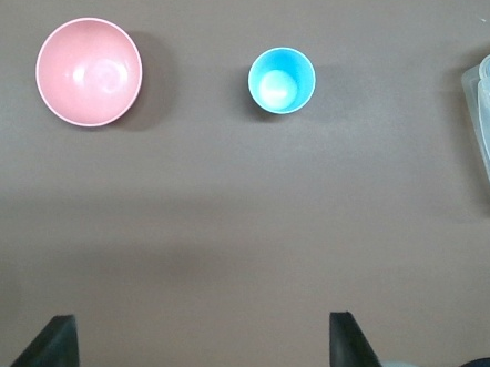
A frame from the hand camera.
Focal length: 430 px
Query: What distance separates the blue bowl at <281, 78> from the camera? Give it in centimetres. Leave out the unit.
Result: 56.6
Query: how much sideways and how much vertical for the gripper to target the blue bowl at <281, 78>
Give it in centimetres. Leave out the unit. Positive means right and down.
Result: (7.8, -12.3)
